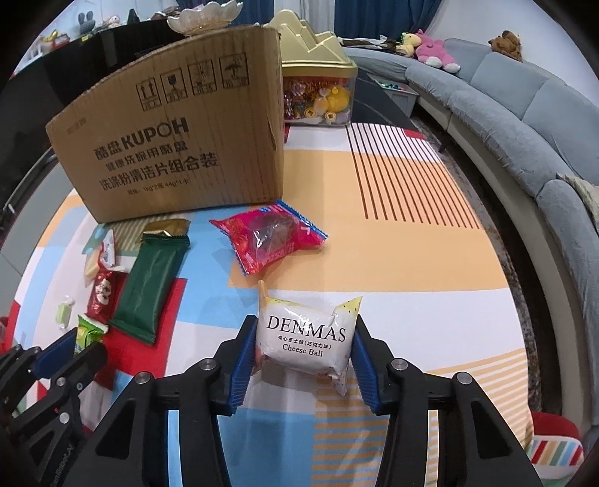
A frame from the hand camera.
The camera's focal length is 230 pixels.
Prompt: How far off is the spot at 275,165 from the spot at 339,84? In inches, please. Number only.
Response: 7.7

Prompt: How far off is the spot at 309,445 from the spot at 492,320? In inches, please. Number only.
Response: 6.5

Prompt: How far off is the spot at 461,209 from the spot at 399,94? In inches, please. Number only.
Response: 57.4

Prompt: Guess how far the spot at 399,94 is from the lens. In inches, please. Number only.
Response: 44.9

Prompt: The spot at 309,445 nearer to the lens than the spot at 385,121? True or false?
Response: true

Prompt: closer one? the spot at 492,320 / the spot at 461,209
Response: spot at 492,320

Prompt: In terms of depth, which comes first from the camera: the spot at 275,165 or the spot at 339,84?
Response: spot at 275,165

